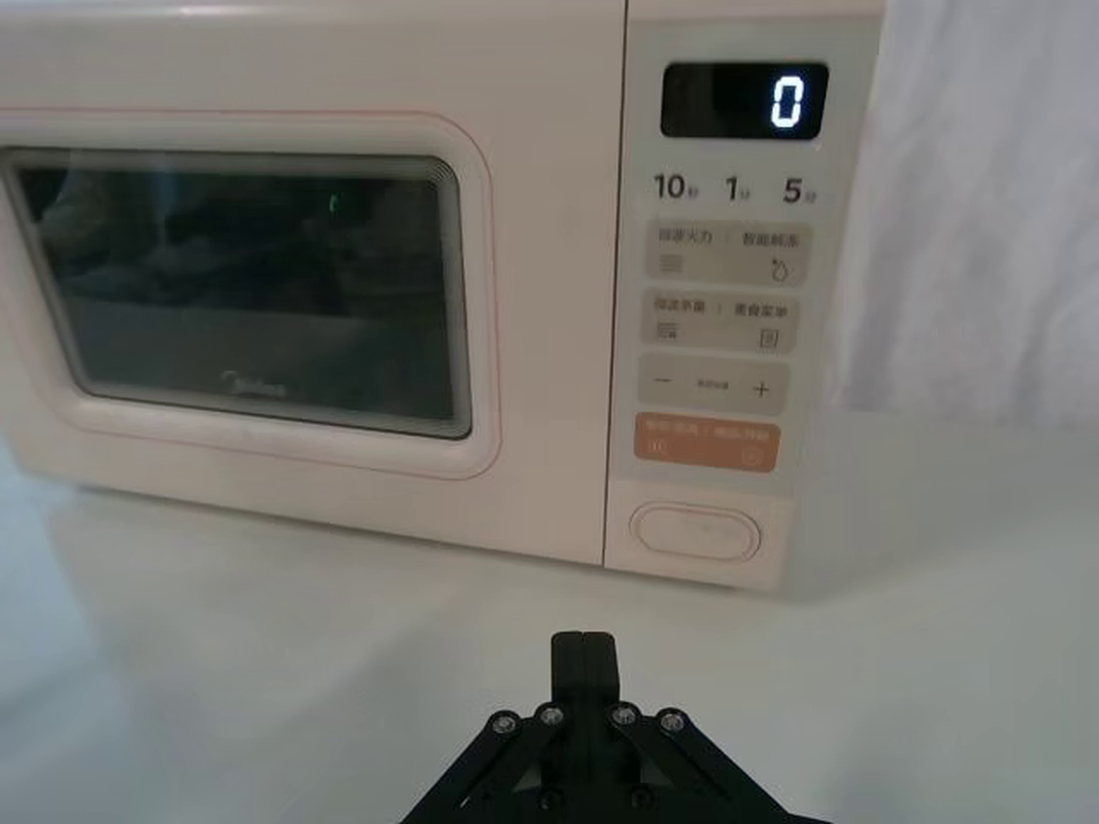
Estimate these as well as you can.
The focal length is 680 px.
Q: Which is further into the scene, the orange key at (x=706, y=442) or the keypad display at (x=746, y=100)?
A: The orange key.
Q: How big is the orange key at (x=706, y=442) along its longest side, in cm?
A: Around 5.7 cm.
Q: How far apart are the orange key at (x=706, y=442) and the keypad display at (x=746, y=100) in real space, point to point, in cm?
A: Around 12.8 cm.
